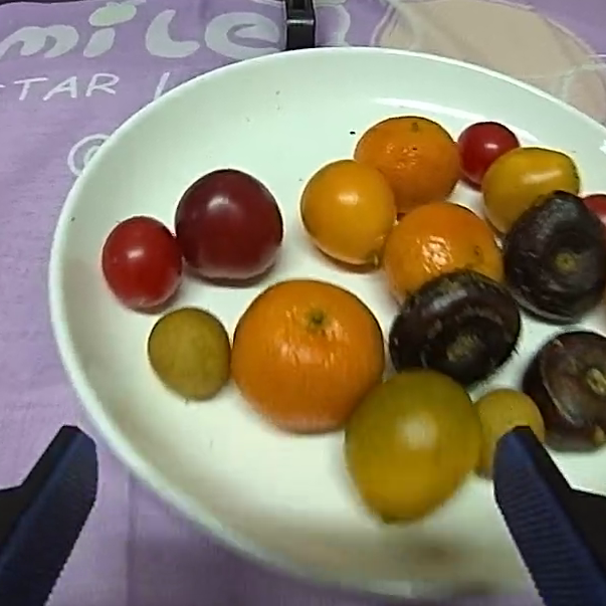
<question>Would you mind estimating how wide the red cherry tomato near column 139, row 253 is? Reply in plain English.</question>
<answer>The true width of the red cherry tomato near column 139, row 253 is 27 mm.</answer>
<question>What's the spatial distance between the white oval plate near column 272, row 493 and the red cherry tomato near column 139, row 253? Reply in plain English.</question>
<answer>distance from the white oval plate near column 272, row 493 to the red cherry tomato near column 139, row 253 is roughly 88 mm</answer>
